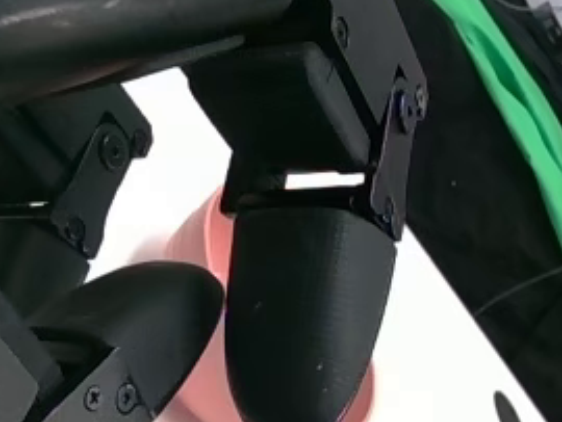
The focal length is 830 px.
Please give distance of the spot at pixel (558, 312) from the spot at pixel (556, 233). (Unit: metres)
Around 0.112 metres
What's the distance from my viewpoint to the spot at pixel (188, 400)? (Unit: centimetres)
Around 32.5 centimetres
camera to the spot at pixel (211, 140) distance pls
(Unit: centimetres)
Around 47.9 centimetres
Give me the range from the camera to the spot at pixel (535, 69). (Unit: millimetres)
Around 1251 millimetres
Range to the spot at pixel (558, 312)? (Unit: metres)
Around 1.011 metres
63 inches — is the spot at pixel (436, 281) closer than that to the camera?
Yes
